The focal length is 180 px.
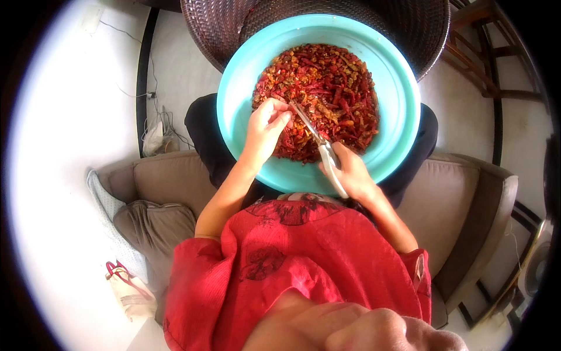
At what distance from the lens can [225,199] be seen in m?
0.335

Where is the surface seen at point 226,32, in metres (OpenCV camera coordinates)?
(-0.152, -0.379, 0.332)

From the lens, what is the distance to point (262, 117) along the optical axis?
29.4 centimetres

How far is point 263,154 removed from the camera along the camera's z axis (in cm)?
30.4

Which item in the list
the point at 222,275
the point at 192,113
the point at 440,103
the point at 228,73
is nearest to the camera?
the point at 222,275

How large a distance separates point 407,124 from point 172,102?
1124 mm

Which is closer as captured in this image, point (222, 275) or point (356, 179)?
point (222, 275)

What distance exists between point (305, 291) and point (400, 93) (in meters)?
0.348

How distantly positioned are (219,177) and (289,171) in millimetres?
173

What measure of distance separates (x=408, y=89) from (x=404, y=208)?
38.4 cm

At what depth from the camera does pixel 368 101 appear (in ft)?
1.134

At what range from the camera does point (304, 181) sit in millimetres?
418

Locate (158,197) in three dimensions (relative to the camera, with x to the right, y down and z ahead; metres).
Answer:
(-0.510, 0.077, 0.591)

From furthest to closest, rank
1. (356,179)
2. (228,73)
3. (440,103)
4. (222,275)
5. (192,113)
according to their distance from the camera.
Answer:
1. (440,103)
2. (192,113)
3. (356,179)
4. (228,73)
5. (222,275)

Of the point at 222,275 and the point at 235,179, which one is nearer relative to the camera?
the point at 222,275

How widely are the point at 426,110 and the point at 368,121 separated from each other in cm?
15.8

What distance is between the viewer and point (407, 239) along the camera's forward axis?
12.40 inches

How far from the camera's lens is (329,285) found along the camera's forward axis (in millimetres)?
194

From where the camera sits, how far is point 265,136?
0.292m

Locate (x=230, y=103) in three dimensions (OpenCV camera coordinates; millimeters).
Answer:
(-92, -130, 280)

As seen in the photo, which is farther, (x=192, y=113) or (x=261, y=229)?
(x=192, y=113)

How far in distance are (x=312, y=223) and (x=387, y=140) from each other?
237mm

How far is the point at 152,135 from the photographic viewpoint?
80.8 centimetres
